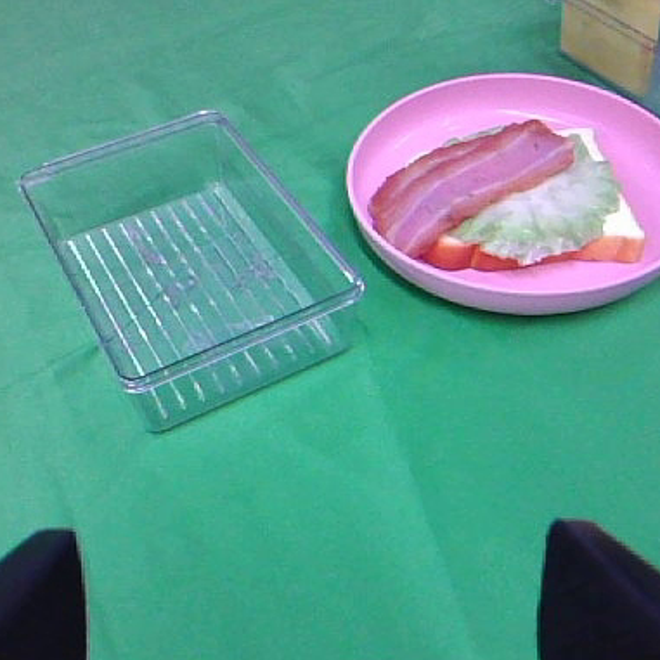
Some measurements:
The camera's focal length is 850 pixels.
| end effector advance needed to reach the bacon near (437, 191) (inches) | 16.0 |
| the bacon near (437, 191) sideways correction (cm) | right 8.2 |
